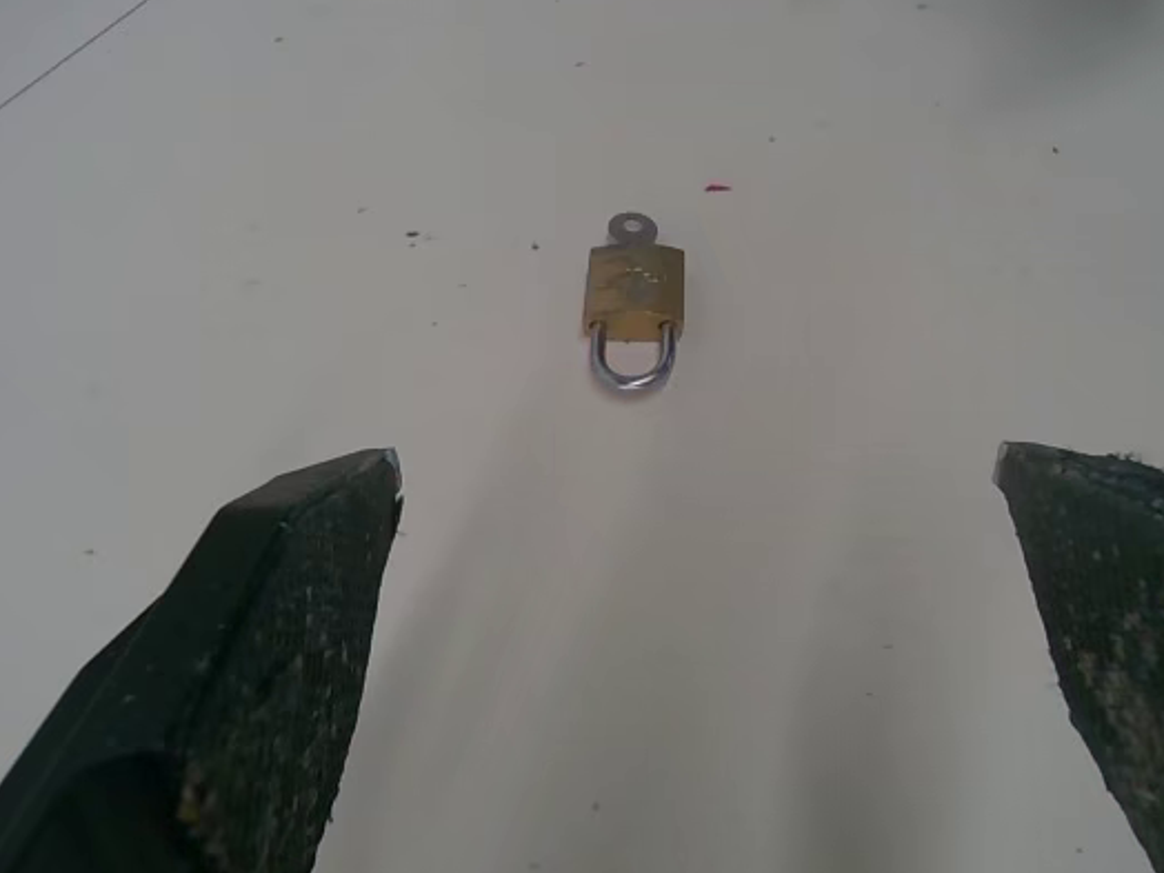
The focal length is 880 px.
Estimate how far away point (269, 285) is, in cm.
21.7
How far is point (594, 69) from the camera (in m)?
0.261
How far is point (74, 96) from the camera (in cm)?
27.0
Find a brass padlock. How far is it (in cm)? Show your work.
Pixel: (634, 303)
Edge pixels: (585, 302), (683, 302)
Span in pixels = 683 − 585 = 98 px
Actual span ≈ 2.3 cm
Distance = focal length × actual span ÷ span in pixels = 880 × 2.3 ÷ 98 = 20.7 cm
